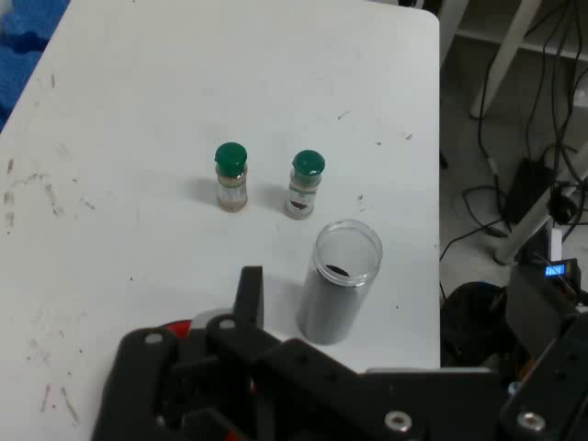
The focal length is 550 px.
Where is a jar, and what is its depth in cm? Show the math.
Pixel: (231, 153)
Edge pixels: (218, 177), (245, 177)
Span in the image = 245 - 218 = 27 px
Real span ≈ 3.3 cm
Distance = focal length × real span / span in the image = 550 × 3.3 / 27 = 67.2 cm
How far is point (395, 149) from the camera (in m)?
0.79
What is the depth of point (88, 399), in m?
0.59
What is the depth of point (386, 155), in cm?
78.4
